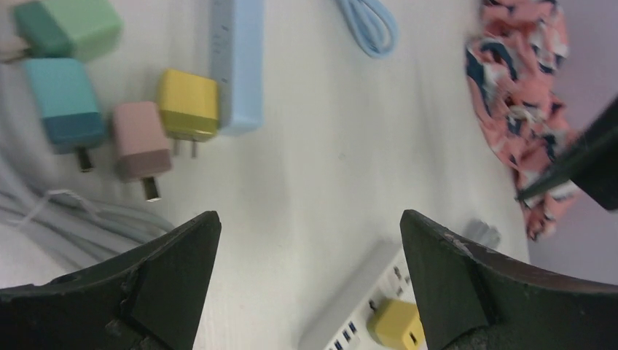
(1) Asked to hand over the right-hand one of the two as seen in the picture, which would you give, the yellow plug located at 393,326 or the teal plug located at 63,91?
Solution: the yellow plug
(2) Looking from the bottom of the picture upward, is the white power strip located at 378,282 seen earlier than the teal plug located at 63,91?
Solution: yes
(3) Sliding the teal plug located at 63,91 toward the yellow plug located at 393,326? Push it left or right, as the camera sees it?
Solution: right
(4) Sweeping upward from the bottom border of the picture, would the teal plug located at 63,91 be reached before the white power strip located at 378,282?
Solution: no
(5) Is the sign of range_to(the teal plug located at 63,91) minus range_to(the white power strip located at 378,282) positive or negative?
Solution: negative
